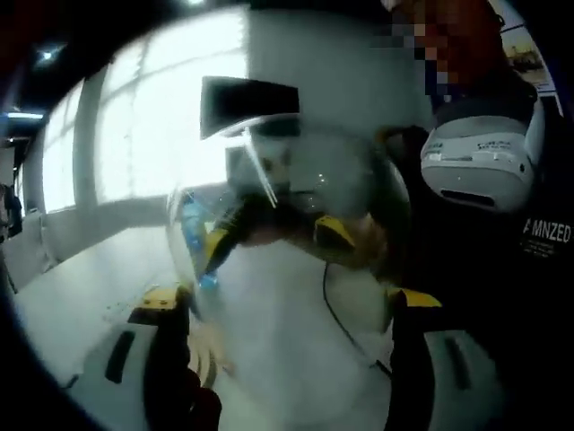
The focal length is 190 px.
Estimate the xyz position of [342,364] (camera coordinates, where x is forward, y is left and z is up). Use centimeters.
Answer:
(19.5, -7.0, -21.5)

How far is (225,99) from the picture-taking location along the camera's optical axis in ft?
2.71

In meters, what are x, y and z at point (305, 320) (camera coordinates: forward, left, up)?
(0.298, -0.024, -0.195)

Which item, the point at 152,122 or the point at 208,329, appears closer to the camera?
the point at 208,329

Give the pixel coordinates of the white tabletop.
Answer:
[81, 287]

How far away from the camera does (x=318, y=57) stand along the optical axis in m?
1.07

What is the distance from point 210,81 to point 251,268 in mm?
934

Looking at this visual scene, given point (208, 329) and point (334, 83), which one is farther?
point (334, 83)

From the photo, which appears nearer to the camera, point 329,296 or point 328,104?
point 329,296

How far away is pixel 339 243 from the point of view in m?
0.18

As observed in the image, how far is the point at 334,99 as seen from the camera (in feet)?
3.74

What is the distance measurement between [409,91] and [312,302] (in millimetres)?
1949

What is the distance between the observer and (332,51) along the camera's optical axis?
1.08 m

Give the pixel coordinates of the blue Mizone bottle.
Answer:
(193, 238)

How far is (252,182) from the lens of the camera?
8.75 inches

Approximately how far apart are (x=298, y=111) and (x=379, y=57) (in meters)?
1.08

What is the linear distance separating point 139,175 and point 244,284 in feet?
3.30

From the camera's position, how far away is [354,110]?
1.18 meters

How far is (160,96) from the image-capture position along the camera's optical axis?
2.711 ft
